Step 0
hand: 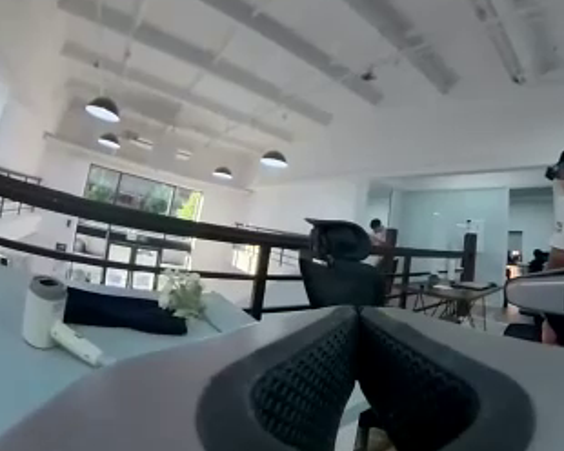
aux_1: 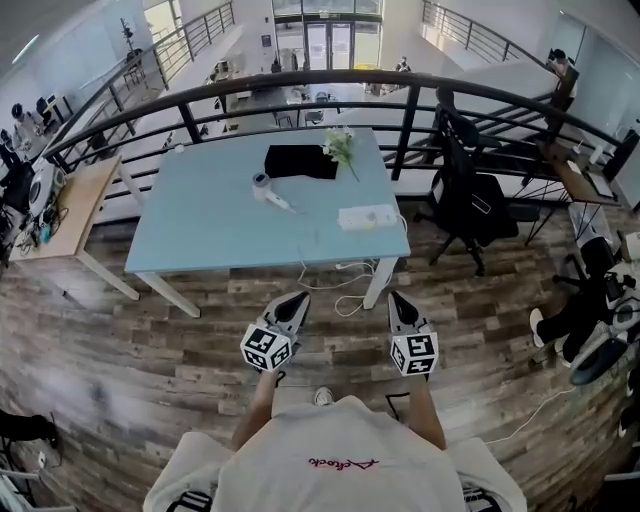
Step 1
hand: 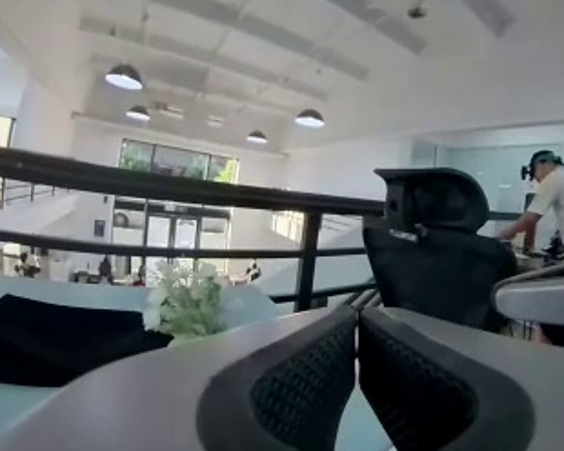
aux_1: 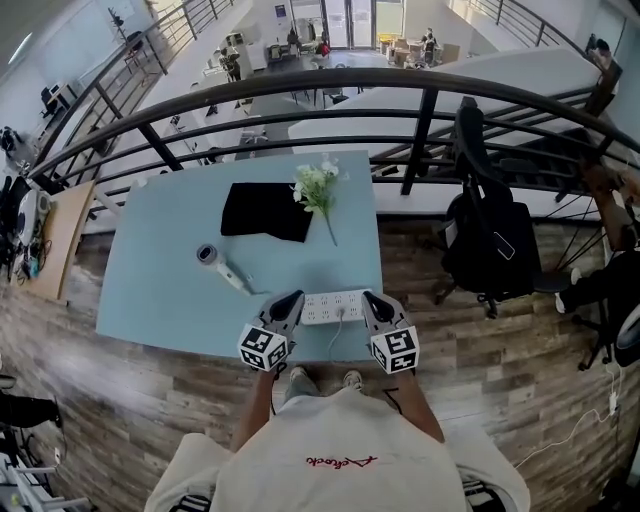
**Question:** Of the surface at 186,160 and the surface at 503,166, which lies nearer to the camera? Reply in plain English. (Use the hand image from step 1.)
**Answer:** In the comparison between the surface at 186,160 and the surface at 503,166, the closer to the camera is the surface at 503,166.

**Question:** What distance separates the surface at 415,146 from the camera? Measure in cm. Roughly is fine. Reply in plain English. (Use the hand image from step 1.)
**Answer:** Along the camera's viewing axis, the surface at 415,146 is 408 centimeters out.

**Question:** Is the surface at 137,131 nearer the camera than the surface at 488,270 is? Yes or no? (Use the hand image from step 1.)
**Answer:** No

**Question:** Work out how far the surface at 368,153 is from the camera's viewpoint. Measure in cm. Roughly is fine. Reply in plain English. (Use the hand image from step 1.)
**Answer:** Along the camera's viewing axis, the surface at 368,153 is 471 centimeters out.

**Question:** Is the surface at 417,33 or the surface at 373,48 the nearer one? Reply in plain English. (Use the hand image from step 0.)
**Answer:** Looking at the surface at 417,33 and the surface at 373,48, the camera sits closer to the surface at 417,33.

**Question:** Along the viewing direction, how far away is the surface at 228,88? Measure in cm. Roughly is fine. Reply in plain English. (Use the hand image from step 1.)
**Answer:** The distance from the camera to the surface at 228,88 is 574 centimeters.

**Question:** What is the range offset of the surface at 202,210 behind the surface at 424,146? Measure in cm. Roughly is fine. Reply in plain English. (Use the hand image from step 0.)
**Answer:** The difference in camera distance, the surface at 202,210 minus the surface at 424,146, is 263 centimeters.

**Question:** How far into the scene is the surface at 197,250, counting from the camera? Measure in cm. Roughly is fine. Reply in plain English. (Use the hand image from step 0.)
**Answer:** In camera coordinates, the surface at 197,250 has a depth of 693 centimeters.

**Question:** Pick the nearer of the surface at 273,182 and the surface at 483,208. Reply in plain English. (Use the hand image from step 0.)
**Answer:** Weighing the surface at 273,182 against the surface at 483,208 for camera distance, the nearer is the surface at 483,208.

